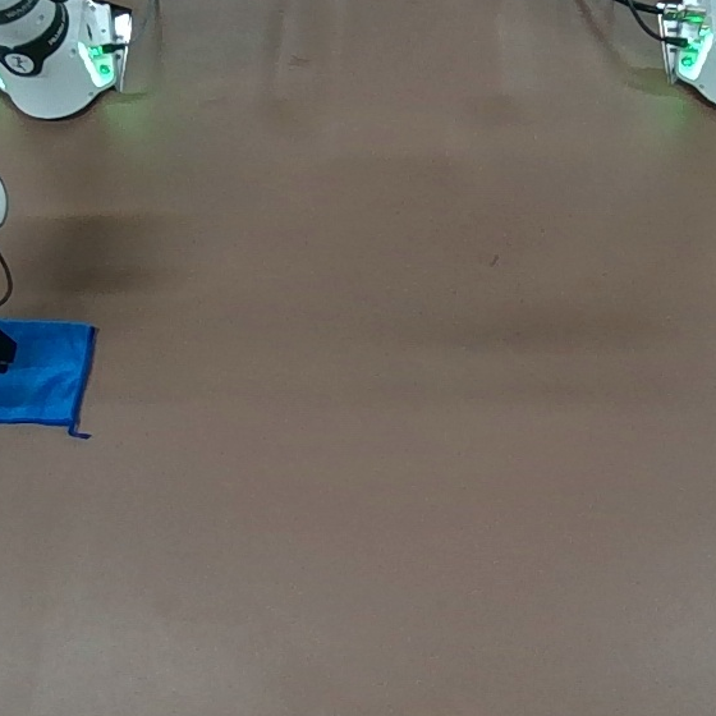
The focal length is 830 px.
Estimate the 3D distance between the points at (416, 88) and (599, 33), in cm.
31.7
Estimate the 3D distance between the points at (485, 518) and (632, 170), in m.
0.575
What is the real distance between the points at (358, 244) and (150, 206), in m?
0.320
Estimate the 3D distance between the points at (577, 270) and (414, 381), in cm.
28.8
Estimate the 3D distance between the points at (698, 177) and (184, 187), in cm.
77.4
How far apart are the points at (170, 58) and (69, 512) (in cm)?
73.5
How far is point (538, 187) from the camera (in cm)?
124.5
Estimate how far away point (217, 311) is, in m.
1.192
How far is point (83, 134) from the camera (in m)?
1.295
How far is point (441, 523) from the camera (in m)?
1.072
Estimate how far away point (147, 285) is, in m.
1.207
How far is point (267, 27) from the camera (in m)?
1.363
